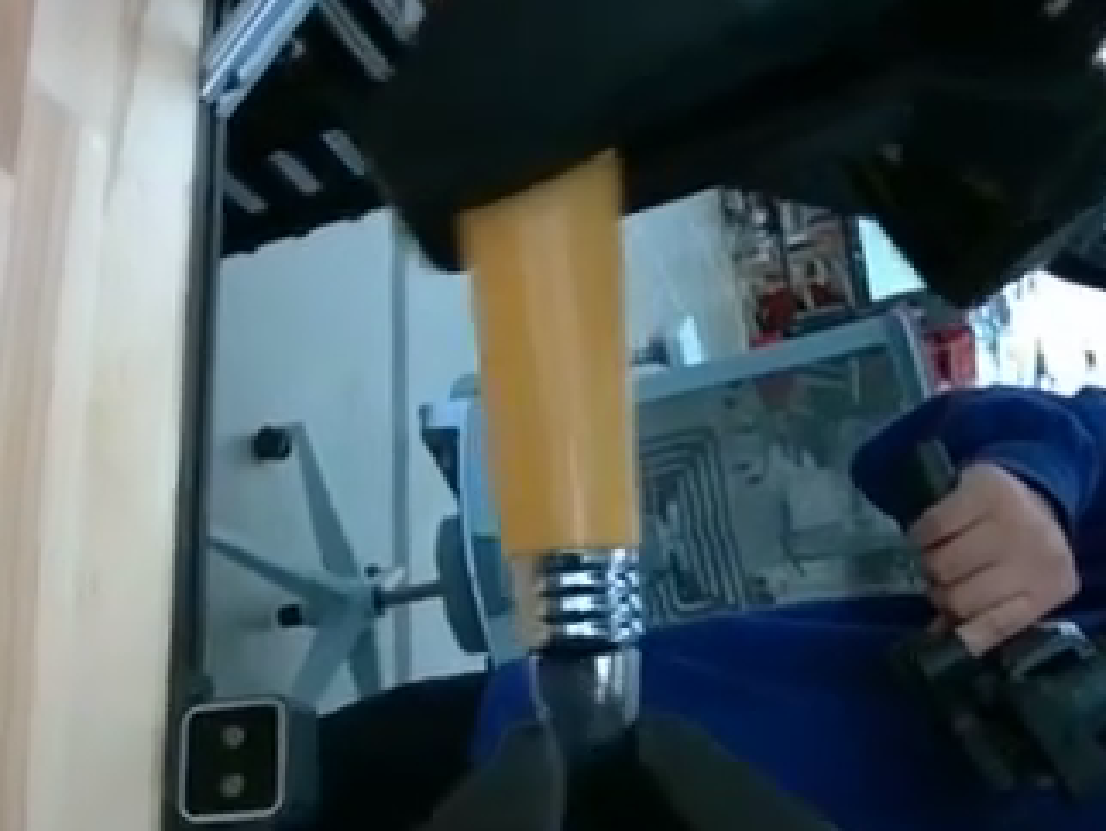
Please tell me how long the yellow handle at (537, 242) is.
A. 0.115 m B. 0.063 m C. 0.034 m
C
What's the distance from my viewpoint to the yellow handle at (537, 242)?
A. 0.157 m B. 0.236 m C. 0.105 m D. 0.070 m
C
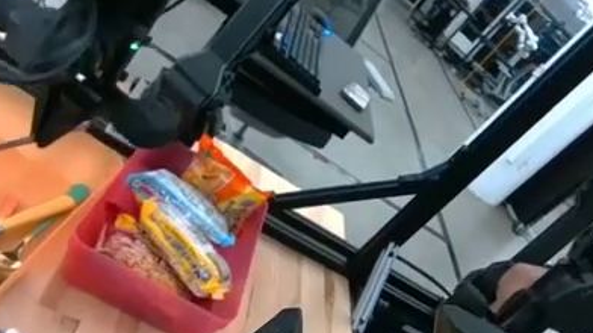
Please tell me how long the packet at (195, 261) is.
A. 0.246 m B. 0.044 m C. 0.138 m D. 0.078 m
C
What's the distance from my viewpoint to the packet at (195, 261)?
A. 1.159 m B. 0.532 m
B
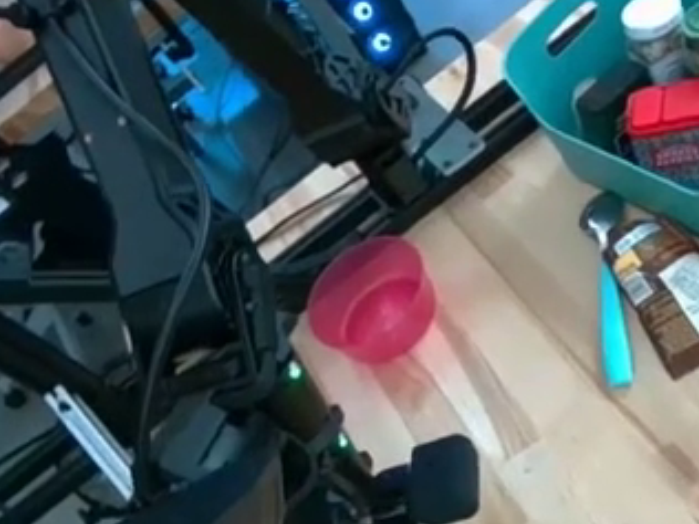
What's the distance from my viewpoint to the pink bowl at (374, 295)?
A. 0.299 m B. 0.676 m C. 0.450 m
B
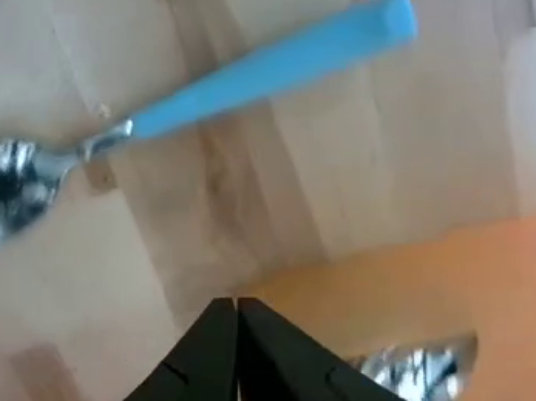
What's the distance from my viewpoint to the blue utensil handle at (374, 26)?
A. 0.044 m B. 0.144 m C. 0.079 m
B
